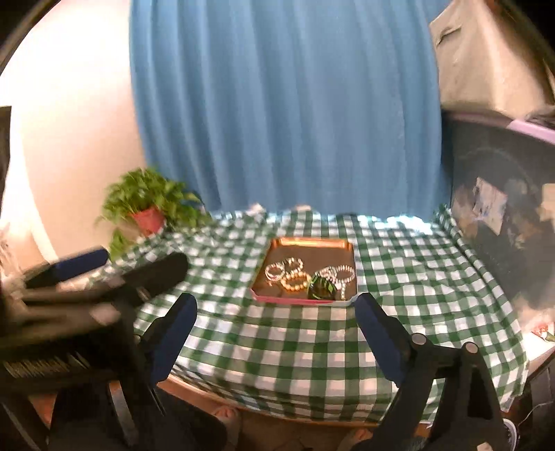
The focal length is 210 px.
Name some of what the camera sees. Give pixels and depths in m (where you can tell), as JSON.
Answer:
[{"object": "orange tray", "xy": [312, 241], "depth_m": 0.656}, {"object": "tan beaded bracelet", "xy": [295, 281]}, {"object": "green bangle", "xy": [321, 288]}, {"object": "potted plant", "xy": [149, 208], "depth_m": 0.743}]

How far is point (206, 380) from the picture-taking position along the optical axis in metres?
0.34

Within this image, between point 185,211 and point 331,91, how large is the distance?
72.4 centimetres

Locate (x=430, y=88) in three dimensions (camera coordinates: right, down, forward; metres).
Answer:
(0.477, -0.456, 0.408)

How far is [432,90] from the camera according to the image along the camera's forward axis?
0.41m

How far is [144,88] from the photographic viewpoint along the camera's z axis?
2.236ft

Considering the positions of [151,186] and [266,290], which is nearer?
[266,290]

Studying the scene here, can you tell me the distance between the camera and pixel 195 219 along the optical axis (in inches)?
32.94

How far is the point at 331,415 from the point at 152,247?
2.607 ft

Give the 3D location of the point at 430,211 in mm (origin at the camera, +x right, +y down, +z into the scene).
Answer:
(550, -87, 615)

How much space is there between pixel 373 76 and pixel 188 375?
0.94 metres

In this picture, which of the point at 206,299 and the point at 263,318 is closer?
the point at 263,318

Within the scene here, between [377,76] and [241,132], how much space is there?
0.54 metres

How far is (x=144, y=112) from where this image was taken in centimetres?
74.5

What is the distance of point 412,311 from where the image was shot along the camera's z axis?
1.238 ft

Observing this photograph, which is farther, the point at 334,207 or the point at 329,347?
the point at 334,207

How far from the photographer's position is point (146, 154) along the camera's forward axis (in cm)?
85.4

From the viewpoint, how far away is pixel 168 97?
0.68 meters
